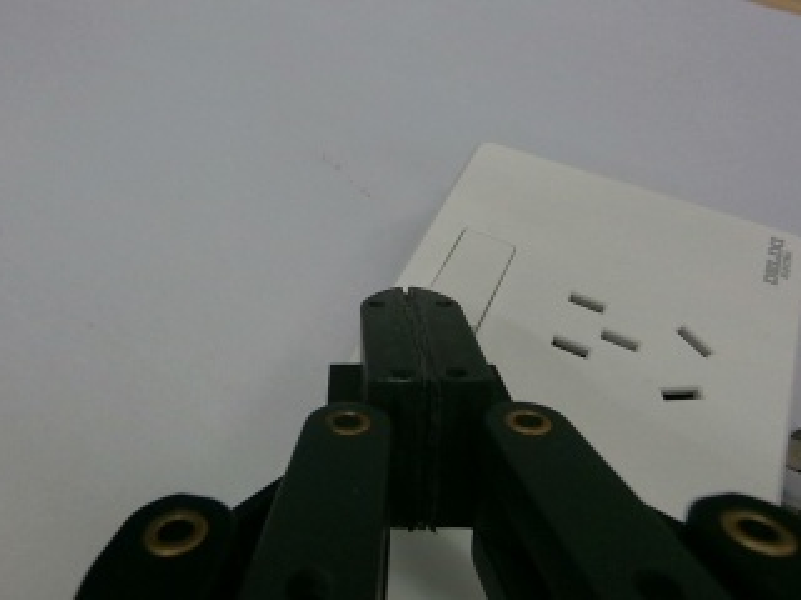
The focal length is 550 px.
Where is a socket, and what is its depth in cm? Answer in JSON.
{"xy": [627, 293], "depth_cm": 12.4}
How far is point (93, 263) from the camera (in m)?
0.17
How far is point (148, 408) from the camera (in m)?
0.14
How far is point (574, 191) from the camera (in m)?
0.14
